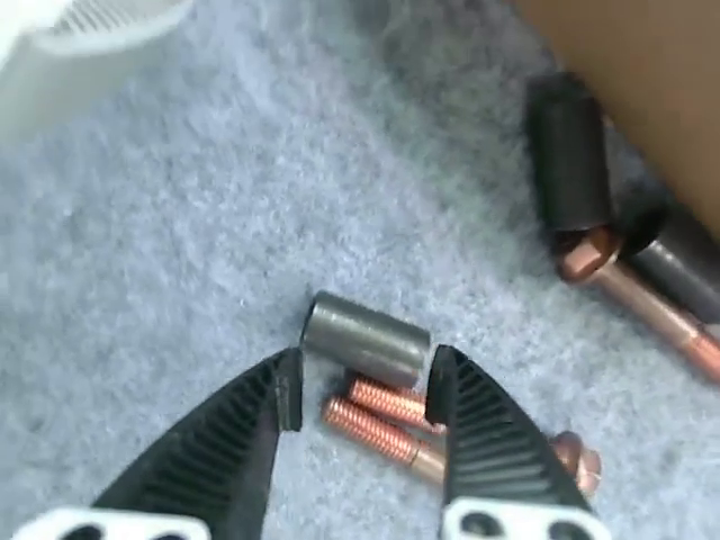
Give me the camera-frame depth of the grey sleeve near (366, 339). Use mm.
147 millimetres.
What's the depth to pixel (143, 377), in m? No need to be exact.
0.16 metres.
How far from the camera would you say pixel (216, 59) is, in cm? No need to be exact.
15 centimetres.
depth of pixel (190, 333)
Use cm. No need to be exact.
16 centimetres.
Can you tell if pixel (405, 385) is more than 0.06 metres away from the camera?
Yep.
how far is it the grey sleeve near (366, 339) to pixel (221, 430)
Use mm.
59 millimetres.
